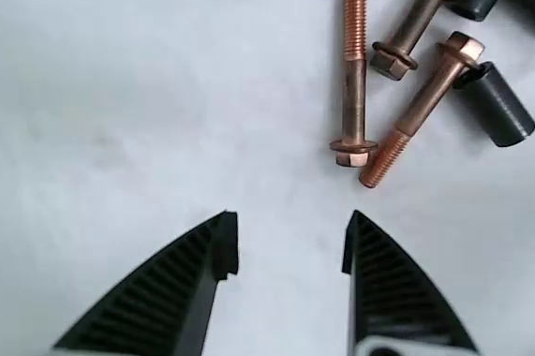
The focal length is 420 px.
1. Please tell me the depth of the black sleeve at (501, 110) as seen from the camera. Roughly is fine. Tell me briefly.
Estimated at 18cm.
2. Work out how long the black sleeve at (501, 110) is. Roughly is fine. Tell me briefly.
4cm, roughly.
